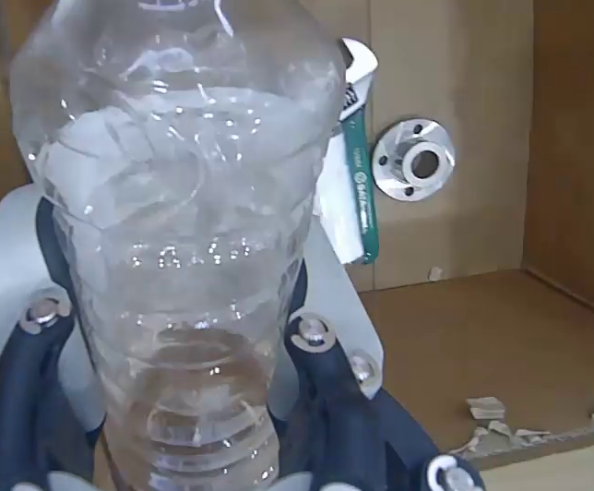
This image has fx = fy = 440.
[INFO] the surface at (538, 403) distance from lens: 25.6 cm
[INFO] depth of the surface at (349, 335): 10.4 cm
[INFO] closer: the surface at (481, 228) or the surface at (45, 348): the surface at (45, 348)
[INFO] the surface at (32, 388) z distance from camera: 7.5 cm
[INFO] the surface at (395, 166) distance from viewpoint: 32.7 cm
